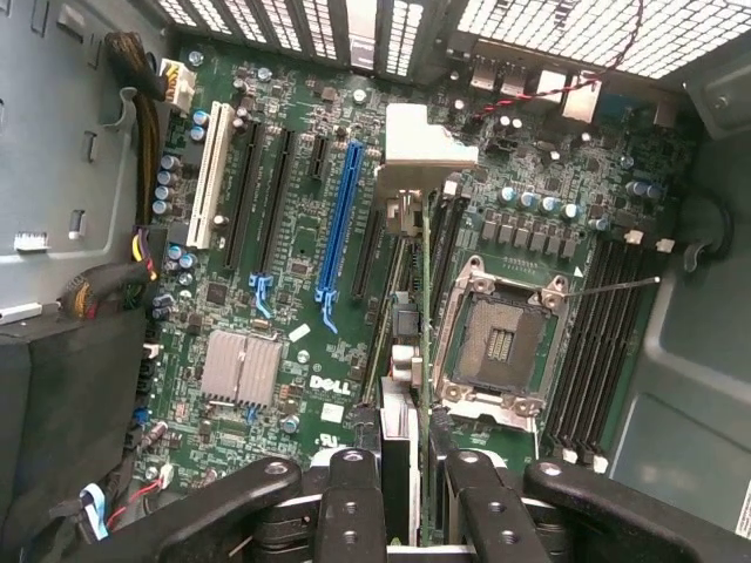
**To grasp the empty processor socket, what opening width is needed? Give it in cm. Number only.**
4.8

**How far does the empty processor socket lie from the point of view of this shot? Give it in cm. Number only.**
29.5

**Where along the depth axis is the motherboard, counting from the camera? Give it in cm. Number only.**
29.7

